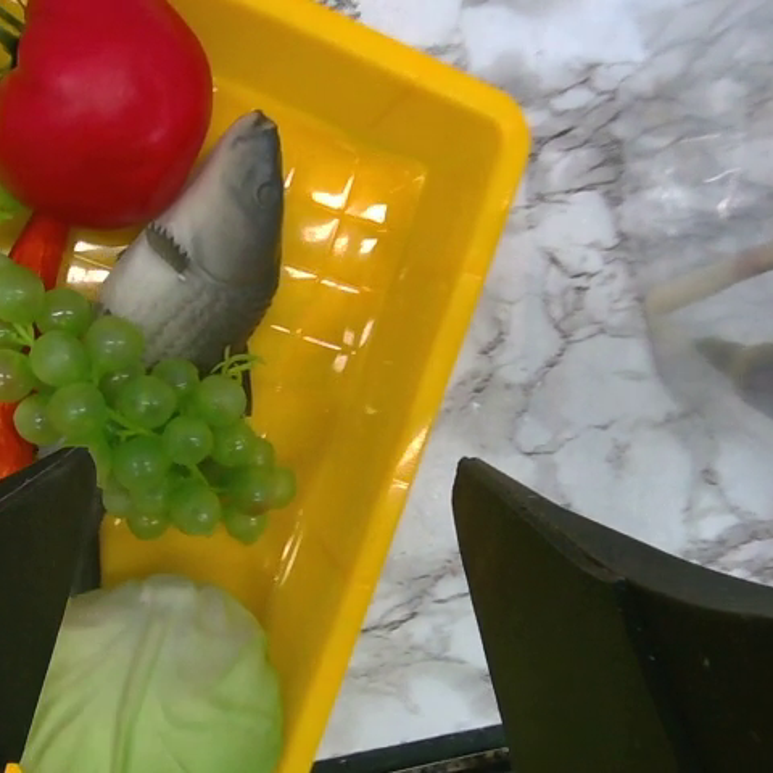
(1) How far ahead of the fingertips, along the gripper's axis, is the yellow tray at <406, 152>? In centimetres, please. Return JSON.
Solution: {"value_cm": 17.1}
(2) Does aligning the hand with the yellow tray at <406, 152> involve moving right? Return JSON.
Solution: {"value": true}
